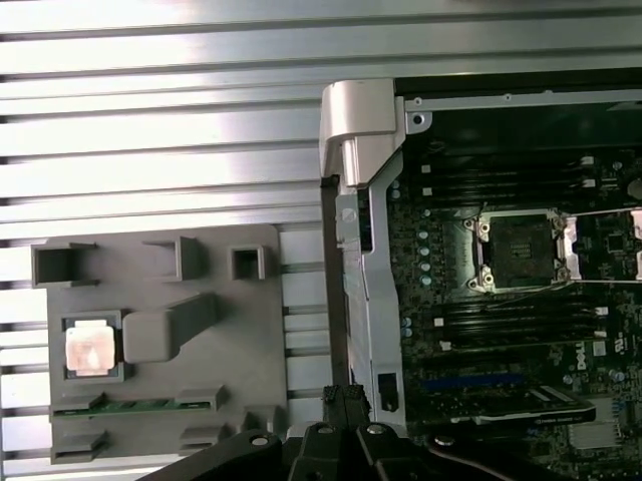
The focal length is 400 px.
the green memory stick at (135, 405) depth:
36 centimetres
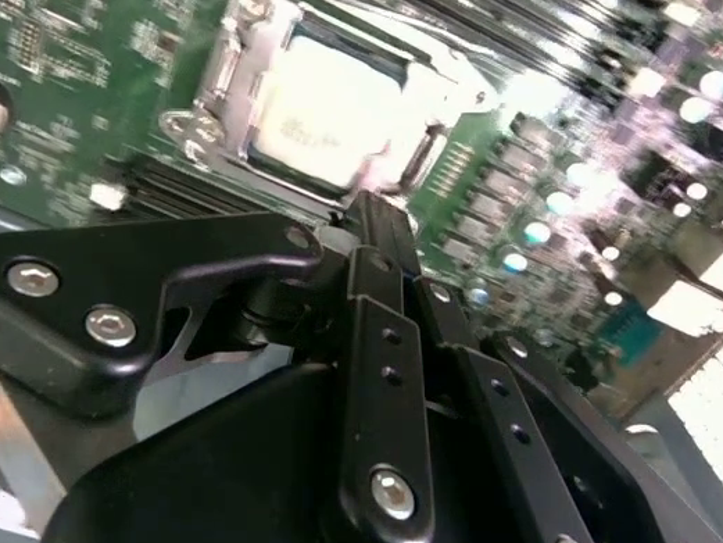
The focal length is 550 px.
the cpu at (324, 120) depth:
19 centimetres
